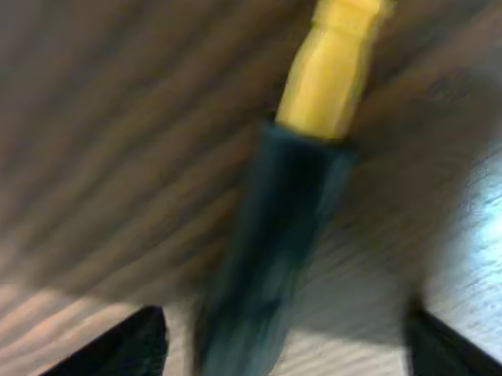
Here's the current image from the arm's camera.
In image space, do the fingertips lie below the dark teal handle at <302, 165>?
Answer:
Yes.
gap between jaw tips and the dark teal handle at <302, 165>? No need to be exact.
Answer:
Estimated at 5 centimetres.
